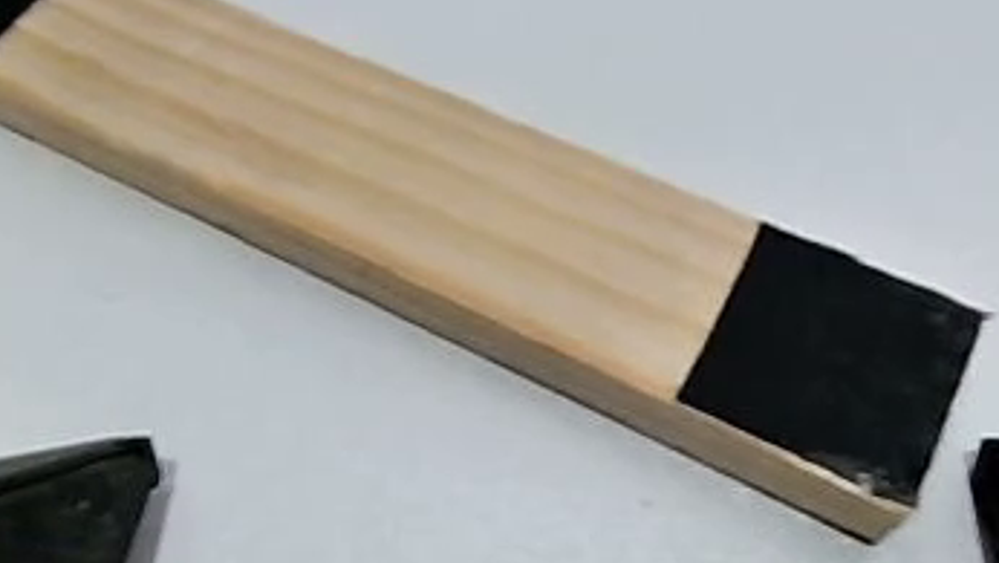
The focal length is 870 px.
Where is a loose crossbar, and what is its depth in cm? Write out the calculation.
Position in the image: (425, 200)
Opposite edges: (377, 303), (466, 103)
Size in the image = sqrt((466 - 377)^2 + (303 - 103)^2) = 219 px
True size: about 2.8 cm
Depth = focal length * true size / size in the image = 870 * 2.8 / 219 = 11.1 cm
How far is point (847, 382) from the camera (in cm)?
9.5
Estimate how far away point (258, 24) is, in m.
0.12
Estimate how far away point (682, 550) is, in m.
0.10
